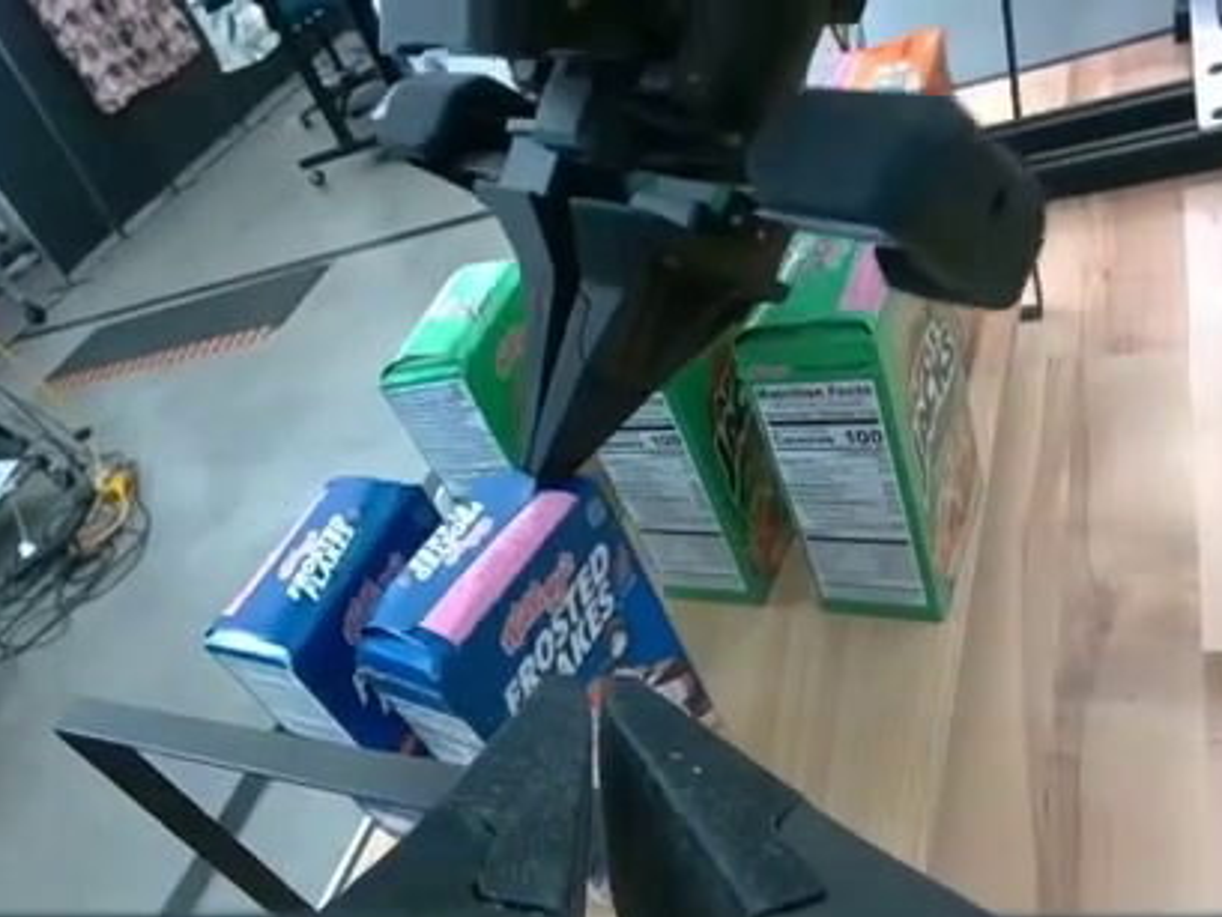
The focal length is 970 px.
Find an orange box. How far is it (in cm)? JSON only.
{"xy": [903, 64], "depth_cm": 36.2}
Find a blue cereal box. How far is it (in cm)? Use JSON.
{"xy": [527, 598], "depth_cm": 25.1}
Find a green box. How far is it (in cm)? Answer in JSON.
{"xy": [850, 347], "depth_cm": 26.4}
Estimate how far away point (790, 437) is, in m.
0.297
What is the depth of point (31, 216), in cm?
500.7
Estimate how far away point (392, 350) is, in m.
2.926
